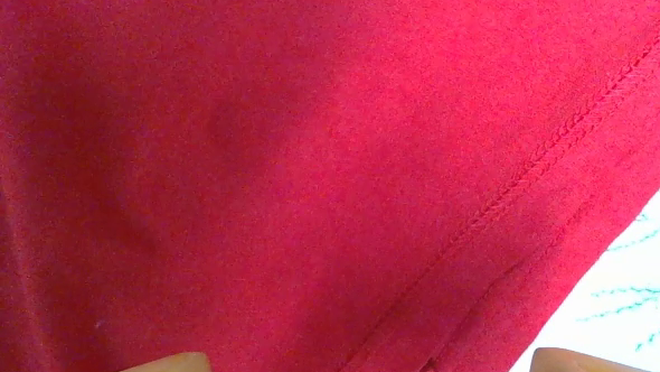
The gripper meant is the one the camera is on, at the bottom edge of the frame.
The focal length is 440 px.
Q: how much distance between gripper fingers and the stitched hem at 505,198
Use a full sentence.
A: The distance separating the stitched hem at 505,198 from the fingertips is 6.0 cm.
